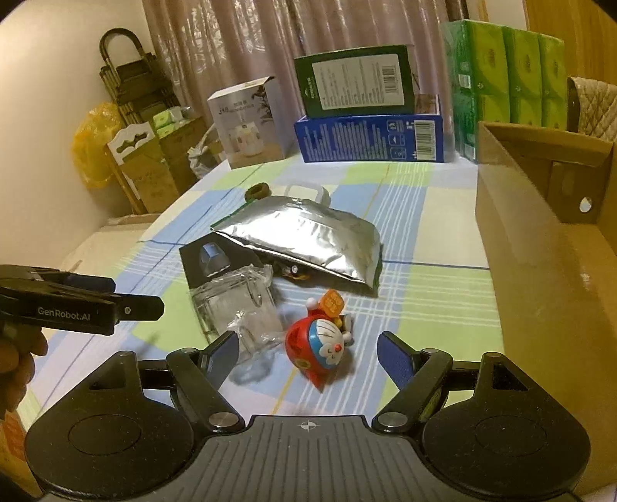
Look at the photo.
1. How far does the spot at (116, 225) lie from the point of view of this shot? Tell me briefly.
Roughly 127.1 cm.
2. Which of the spot at (199, 188) and the spot at (194, 367) is at the front, depth-wise? Tell me briefly.
I'd say the spot at (194, 367).
3. Which is farther from the spot the photo was taken from, the spot at (506, 431) or the spot at (149, 139)? Tell me briefly.
The spot at (149, 139) sits farther back.
4. From the camera, how far is the spot at (555, 250)? Tell me briefly.
It's about 10.5 cm away.
5. What's the z-distance of the spot at (110, 197) from the camera? Tell me briefly.
Approximately 137.7 cm.
